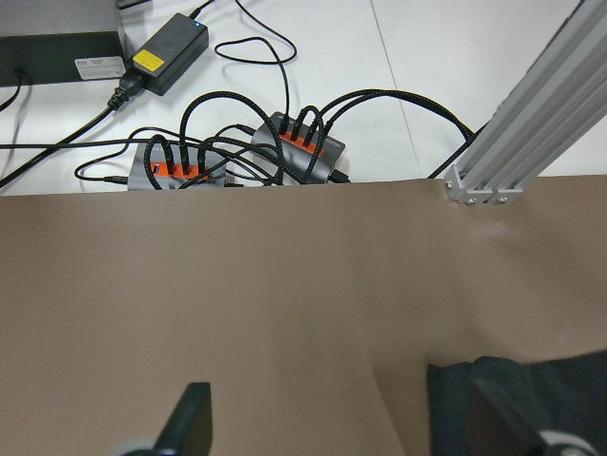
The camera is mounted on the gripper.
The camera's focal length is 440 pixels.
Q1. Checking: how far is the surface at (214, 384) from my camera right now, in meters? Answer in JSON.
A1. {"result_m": 0.316}

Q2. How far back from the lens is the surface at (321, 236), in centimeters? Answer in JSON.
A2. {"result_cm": 38.6}

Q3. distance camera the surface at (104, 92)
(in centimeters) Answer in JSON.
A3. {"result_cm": 49.8}

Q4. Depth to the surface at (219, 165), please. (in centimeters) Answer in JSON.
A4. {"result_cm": 43.7}

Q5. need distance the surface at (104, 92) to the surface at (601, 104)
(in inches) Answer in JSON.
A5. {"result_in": 18.8}

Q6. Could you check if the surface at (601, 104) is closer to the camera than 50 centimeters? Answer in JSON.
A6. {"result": true}

